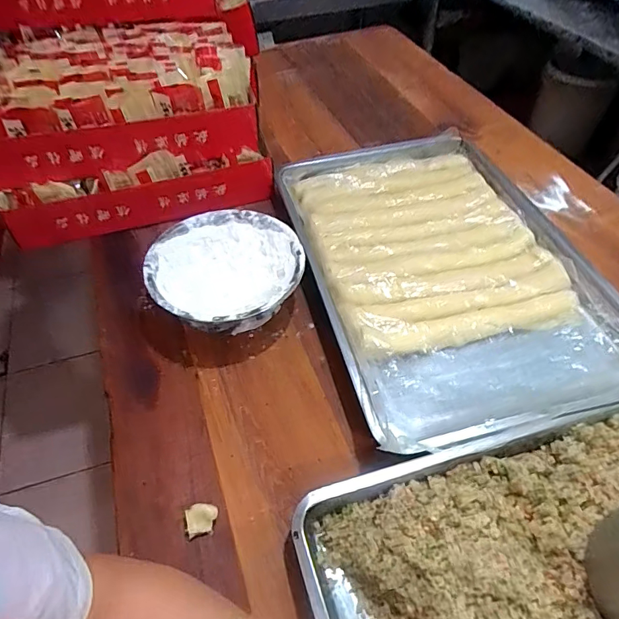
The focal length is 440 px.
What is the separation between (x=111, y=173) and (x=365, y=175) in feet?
1.480

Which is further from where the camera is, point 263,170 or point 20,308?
point 20,308

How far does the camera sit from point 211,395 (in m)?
0.583

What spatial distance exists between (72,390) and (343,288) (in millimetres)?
1070

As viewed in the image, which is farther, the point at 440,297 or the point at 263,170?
the point at 263,170

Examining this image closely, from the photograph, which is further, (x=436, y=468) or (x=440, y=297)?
(x=440, y=297)

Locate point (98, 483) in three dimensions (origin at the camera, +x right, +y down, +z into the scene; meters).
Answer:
(-0.579, 0.477, 1.145)

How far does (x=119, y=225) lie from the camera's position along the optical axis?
791mm

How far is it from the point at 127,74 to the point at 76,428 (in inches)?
36.66

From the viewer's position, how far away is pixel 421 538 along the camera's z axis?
41.2 centimetres

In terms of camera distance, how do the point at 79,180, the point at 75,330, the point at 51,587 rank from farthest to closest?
the point at 75,330
the point at 79,180
the point at 51,587

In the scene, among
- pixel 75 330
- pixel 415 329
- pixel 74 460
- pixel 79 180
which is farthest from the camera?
pixel 75 330

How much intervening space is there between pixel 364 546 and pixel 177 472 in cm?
22.8

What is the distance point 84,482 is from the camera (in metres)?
1.138

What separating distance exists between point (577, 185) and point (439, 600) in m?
0.786

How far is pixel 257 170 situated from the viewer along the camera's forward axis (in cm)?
81.4

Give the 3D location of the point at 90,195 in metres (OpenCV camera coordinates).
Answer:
(-0.372, -0.193, 0.742)

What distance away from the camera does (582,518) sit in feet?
1.313

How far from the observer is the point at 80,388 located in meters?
1.326

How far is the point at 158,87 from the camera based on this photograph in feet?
2.414

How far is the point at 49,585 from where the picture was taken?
258mm

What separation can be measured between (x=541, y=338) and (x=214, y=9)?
0.907 metres

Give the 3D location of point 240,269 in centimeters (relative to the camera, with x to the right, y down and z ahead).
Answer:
(-10.7, -6.0, 67.4)
